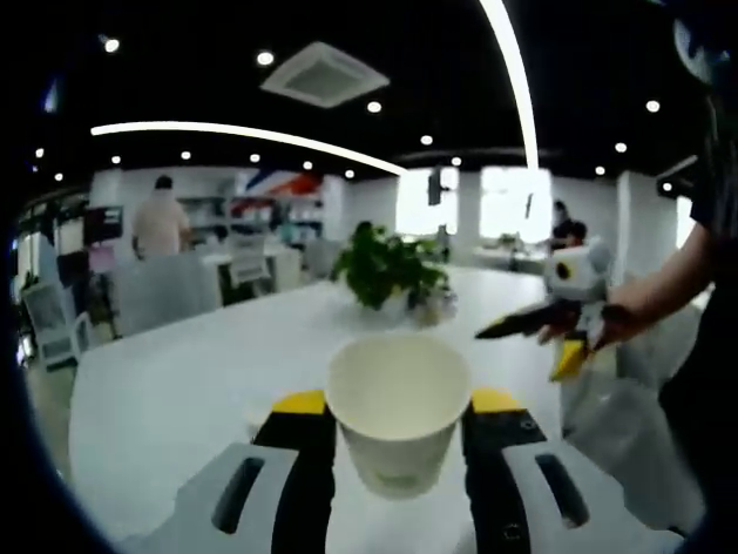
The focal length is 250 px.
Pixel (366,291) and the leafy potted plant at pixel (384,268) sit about 0.12 meters from each other.
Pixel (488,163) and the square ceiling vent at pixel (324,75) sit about 4.30 meters from each other.
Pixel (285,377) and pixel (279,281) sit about 2.59 meters from each other.
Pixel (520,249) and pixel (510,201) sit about 2.51 meters from each other.
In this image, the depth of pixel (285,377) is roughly 0.51 meters.
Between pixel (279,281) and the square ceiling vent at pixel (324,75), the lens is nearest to the square ceiling vent at pixel (324,75).
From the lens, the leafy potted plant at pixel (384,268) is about 0.73 meters away.
